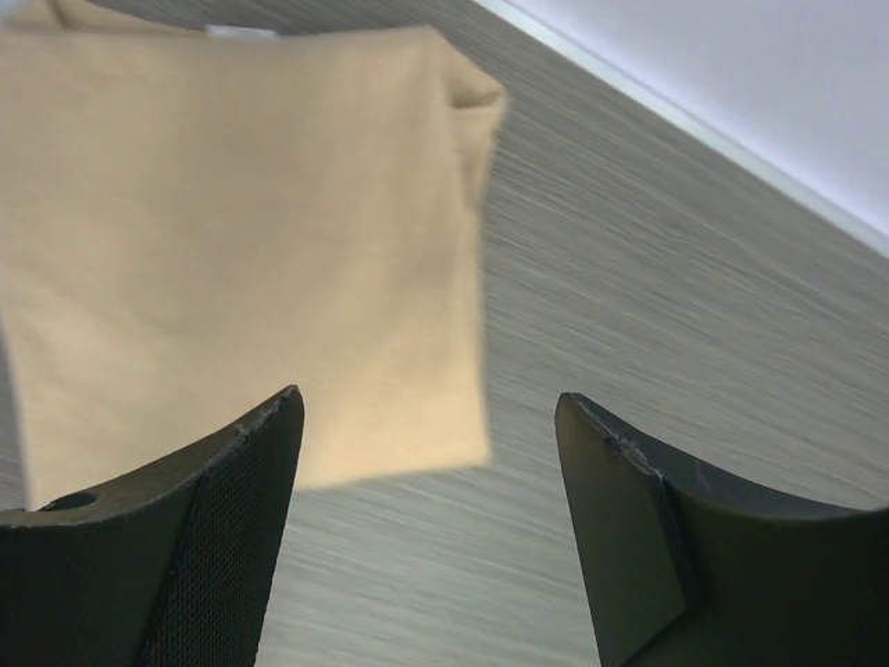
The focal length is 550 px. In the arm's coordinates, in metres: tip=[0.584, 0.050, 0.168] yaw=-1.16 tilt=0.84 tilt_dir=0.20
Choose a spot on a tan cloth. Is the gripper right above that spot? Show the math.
Tan cloth: at (239, 218)
Spot straight below the gripper: (372, 355)
Error right in the picture ≈ -0.067 m
Error up in the picture ≈ 0.069 m
Picture right, in the arm's axes = (cos(yaw), sin(yaw)) = (cos(-1.16), sin(-1.16)) = (0.399, -0.917)
Picture up, in the arm's axes = (-sin(yaw), cos(yaw)) = (0.917, 0.399)
Move = error right × picture right + error up × picture up = -0.067 × (0.399, -0.917) + 0.069 × (0.917, 0.399) = (0.037, 0.089) m
Target = tip + move = (0.584, 0.050) + (0.037, 0.089) = (0.621, 0.139) m
Distance to move = √(0.037² + 0.089²) = 0.096 m
Lined up (within 0.02 m)? 0.096 ≥ 0.02, so no
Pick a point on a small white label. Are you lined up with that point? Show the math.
Small white label: at (217, 31)
Spot straight below the gripper: (372, 355)
Error right in the picture ≈ -0.076 m
Error up in the picture ≈ 0.159 m
Picture right, in the arm's axes = (cos(yaw), sin(yaw)) = (cos(-1.16), sin(-1.16)) = (0.399, -0.917)
Picture up, in the arm's axes = (-sin(yaw), cos(yaw)) = (0.917, 0.399)
Move = error right × picture right + error up × picture up = -0.076 × (0.399, -0.917) + 0.159 × (0.917, 0.399) = (0.115, 0.133) m
Target = tip + move = (0.584, 0.050) + (0.115, 0.133) = (0.699, 0.183) m
Distance to move = √(0.115² + 0.133²) = 0.176 m
Lined up (within 0.02 m)? 0.176 ≥ 0.02, so no
